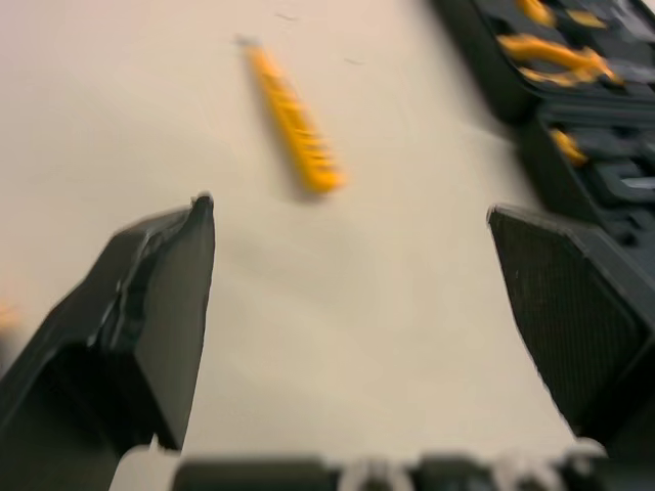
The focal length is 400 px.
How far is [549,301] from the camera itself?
2.94 inches

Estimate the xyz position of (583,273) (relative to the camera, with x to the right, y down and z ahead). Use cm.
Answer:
(4.1, 0.5, 6.5)

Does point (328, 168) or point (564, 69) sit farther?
point (564, 69)

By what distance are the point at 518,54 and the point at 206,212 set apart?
1.002 ft

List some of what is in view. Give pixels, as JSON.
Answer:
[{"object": "tester screwdriver", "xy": [294, 122]}]

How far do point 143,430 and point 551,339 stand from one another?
7.3 centimetres

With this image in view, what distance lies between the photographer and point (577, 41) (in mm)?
349

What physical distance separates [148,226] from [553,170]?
0.25m

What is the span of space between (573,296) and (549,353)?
15 mm

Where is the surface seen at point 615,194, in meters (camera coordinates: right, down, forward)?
(0.170, -0.029, 0.236)

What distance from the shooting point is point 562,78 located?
0.984ft

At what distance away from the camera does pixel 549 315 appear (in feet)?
0.25

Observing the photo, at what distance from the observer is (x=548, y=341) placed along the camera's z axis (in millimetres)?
76

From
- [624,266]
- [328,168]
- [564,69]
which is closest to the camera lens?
[624,266]

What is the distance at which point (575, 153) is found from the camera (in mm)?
250

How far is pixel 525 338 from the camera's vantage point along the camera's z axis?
3.35 inches

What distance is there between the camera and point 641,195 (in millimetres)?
243

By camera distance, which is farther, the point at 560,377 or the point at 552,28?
the point at 552,28
